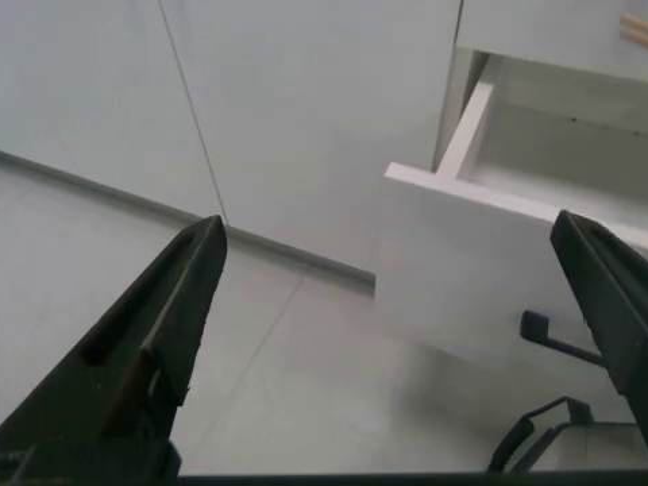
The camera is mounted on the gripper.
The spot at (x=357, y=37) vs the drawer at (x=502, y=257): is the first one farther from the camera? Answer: Yes.
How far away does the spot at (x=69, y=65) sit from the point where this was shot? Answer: Roughly 76.4 cm.
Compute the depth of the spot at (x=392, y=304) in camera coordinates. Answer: It's about 44.4 cm away.
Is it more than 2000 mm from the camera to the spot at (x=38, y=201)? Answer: No.
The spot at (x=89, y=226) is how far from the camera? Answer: 105.5 cm, roughly.
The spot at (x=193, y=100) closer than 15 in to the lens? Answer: No.
